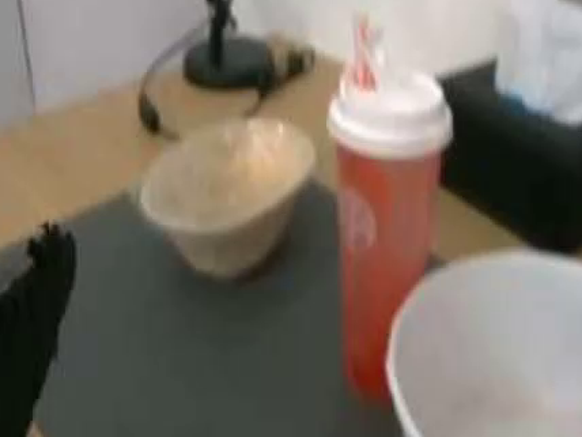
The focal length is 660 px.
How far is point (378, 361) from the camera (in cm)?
51.9
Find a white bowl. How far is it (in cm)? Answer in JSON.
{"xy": [532, 398], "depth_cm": 51.9}
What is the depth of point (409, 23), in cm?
100.0
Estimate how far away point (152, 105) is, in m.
0.894
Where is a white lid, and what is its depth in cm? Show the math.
Position in the image: (400, 119)
Opposite edges: (328, 118), (450, 115)
Size in pixels = sqrt((450 - 328)^2 + (118 - 115)^2) = 122 px
Physical size ≈ 8.5 cm
Depth = focal length * physical size / size in pixels = 660 * 8.5 / 122 = 46.0 cm
